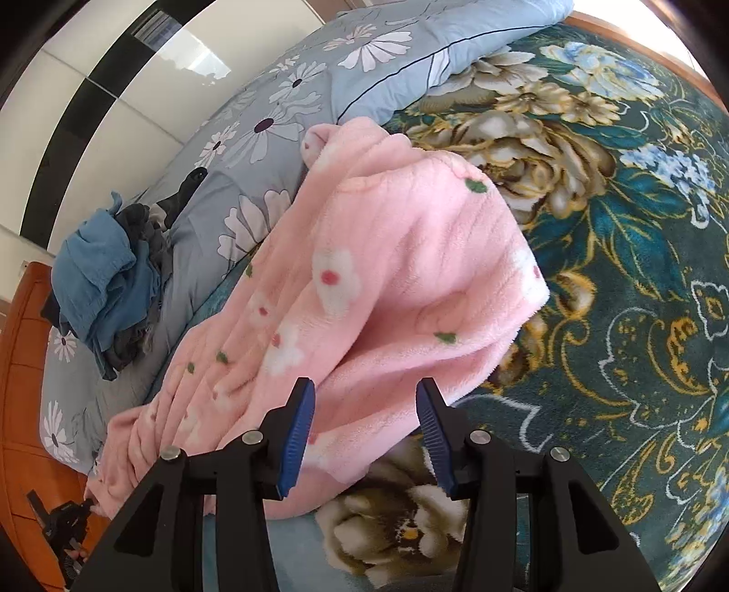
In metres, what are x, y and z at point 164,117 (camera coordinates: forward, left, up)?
(0.921, 1.069, 1.049)

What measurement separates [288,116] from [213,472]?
427 mm

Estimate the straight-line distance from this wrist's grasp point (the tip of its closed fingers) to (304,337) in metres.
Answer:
0.056

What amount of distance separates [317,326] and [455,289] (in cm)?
8.6

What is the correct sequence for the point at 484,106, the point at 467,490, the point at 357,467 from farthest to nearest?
the point at 484,106 > the point at 357,467 > the point at 467,490

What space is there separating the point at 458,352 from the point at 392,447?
8.8 cm

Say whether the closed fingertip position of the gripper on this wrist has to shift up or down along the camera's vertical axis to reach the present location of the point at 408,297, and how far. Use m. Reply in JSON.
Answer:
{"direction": "up", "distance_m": 0.046}

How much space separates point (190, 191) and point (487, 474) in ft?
2.107

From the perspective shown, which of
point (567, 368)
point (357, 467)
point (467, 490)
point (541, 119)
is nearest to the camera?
point (467, 490)

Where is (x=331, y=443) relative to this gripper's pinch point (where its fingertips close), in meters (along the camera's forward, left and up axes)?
(0.037, 0.022, -0.048)

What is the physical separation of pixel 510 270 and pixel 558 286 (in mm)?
48

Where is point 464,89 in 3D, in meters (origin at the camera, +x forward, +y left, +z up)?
(0.257, -0.131, 0.290)

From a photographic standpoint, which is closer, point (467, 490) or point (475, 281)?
point (467, 490)

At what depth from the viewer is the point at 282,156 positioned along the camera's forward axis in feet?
0.994

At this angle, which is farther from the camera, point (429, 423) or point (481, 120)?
point (481, 120)

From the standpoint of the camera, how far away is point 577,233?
0.516ft

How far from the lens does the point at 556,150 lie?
18.1 centimetres

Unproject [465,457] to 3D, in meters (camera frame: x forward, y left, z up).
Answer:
(0.071, -0.030, -0.043)

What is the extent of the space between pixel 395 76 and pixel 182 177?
76.1 centimetres

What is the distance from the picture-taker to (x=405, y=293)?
16.7cm

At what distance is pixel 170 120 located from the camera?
95.6 centimetres

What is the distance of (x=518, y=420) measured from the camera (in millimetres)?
149

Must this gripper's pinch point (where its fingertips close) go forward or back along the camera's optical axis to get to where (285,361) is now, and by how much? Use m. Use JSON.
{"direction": "forward", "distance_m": 0.037}

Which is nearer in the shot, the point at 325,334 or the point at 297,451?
the point at 297,451

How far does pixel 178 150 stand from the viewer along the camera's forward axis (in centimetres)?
111.9

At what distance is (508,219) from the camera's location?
0.501ft

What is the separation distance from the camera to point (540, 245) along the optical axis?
17.1 centimetres
